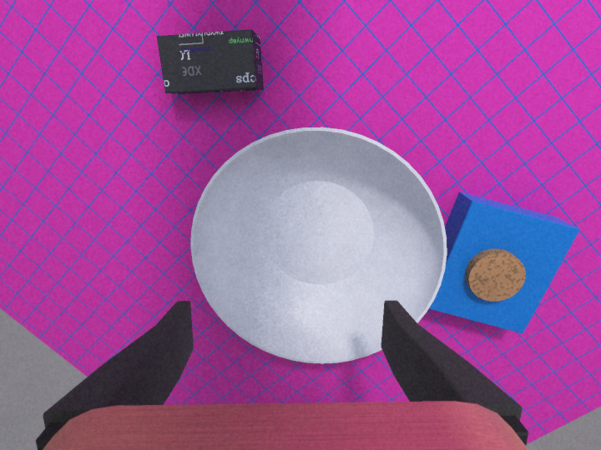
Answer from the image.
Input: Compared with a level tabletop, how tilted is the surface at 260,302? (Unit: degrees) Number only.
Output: 42
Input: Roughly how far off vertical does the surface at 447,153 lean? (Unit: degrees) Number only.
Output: 90
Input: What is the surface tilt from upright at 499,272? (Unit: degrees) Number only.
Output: 90
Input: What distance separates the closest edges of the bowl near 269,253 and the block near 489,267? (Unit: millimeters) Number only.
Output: 10
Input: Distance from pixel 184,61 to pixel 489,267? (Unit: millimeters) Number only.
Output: 209
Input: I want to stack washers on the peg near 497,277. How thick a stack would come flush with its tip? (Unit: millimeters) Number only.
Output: 7
